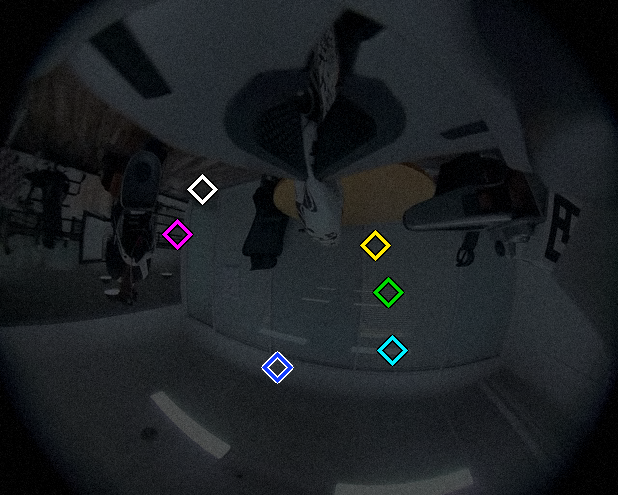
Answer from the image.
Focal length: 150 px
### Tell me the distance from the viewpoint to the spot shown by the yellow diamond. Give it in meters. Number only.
1.42

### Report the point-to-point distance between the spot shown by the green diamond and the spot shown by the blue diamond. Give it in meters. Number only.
1.75

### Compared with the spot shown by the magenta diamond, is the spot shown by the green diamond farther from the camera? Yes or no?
No.

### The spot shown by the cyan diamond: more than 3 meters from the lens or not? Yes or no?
No.

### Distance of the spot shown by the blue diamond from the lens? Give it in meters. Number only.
1.66

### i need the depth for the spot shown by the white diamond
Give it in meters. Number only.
1.99

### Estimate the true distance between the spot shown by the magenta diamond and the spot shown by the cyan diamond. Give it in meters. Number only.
4.04

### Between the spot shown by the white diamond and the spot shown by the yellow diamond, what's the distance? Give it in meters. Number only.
2.68

